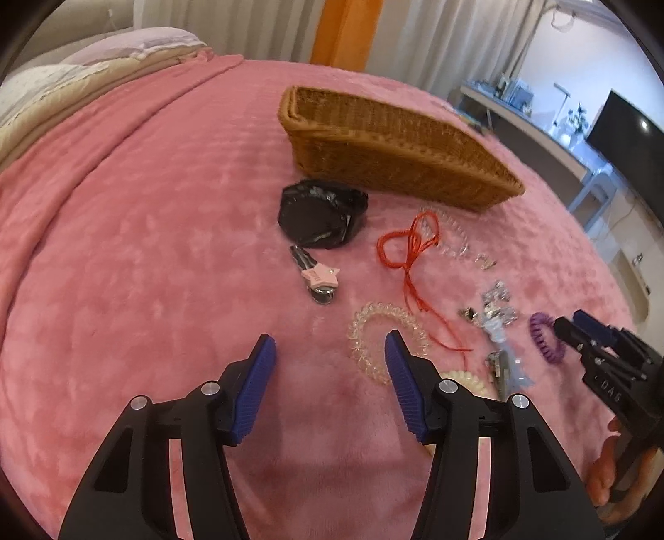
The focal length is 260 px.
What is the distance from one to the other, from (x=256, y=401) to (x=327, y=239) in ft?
0.389

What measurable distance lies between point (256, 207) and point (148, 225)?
0.090 m

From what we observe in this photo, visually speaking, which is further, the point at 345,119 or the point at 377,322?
the point at 345,119

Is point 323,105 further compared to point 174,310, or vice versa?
point 323,105

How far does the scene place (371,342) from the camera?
0.141 metres

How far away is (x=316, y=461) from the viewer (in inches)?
3.73

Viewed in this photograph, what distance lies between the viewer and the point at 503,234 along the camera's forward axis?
0.261m

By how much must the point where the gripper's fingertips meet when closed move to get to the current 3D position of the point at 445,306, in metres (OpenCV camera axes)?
(0.081, -0.012, 0.039)

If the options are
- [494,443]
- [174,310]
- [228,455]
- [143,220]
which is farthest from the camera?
[143,220]

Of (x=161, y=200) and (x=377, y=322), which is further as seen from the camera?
(x=161, y=200)

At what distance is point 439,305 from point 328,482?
13.4 centimetres

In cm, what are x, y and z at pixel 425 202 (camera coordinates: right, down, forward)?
(10.1, -7.8, 25.4)

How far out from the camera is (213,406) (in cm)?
6.6

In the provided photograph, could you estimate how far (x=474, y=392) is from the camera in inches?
4.91

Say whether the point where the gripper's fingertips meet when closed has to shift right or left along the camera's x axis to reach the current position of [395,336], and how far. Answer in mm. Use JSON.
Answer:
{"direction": "right", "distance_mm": 29}

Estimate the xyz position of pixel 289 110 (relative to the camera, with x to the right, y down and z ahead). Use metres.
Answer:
(-0.038, -0.145, 0.190)

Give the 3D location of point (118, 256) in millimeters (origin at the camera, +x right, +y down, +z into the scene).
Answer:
(-154, -13, 135)

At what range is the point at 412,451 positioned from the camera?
10.4 centimetres

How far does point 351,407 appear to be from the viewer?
0.115 m

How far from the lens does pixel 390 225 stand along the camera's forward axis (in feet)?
0.698

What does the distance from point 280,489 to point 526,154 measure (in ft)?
7.312

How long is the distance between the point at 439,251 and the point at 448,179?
7.7 cm

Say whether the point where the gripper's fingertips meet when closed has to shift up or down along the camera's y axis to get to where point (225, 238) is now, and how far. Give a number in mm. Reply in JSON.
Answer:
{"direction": "up", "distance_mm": 60}

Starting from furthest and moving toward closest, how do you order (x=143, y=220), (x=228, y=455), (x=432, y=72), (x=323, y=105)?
(x=432, y=72) > (x=323, y=105) > (x=143, y=220) > (x=228, y=455)

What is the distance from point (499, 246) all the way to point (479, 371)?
0.534 feet

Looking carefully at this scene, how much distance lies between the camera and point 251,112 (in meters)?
0.337

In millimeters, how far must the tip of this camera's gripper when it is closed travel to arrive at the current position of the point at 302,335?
17
